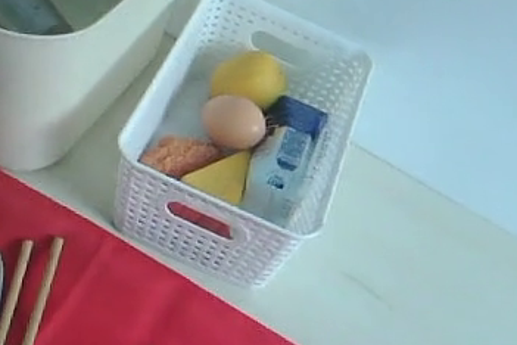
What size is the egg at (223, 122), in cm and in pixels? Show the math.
Actual size ≈ 4.9 cm
Endpoints: (202, 122), (264, 122)
Size in the image = 264 - 202 = 62 px
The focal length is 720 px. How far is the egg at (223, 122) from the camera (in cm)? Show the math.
Distance = focal length · actual size / size in the image = 720 · 4.9 / 62 = 56.9 cm
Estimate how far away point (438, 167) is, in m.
0.640
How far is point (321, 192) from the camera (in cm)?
51.3
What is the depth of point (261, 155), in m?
0.564
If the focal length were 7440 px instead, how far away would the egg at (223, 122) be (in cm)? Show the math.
Distance = focal length · actual size / size in the image = 7440 · 4.9 / 62 = 588.0 cm
